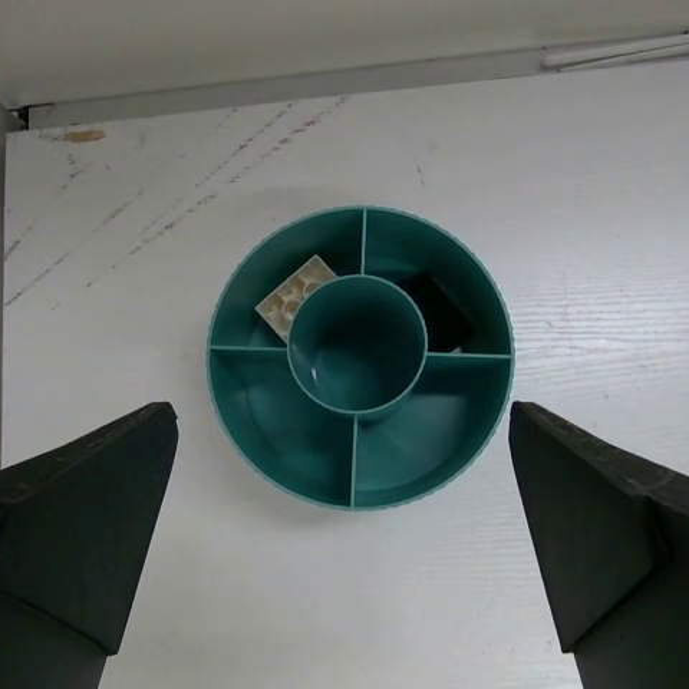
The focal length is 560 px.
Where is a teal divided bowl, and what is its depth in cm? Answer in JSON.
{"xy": [353, 416], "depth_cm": 25.7}
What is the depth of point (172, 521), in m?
0.353
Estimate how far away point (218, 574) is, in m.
0.347
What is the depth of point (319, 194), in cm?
38.5
